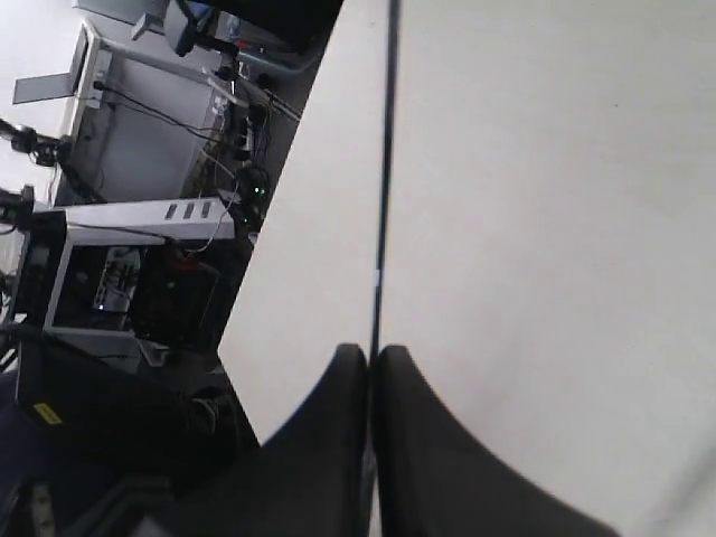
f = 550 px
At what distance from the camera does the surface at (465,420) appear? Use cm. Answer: It's 32.3 cm away.
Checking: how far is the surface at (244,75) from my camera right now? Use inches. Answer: The camera is 91.2 in from the surface at (244,75).
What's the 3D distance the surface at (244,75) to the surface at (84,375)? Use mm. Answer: Around 1733 mm.
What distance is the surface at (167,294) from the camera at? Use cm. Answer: 212.6 cm.
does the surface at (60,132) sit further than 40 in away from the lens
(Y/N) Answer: Y
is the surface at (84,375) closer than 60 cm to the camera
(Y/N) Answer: N
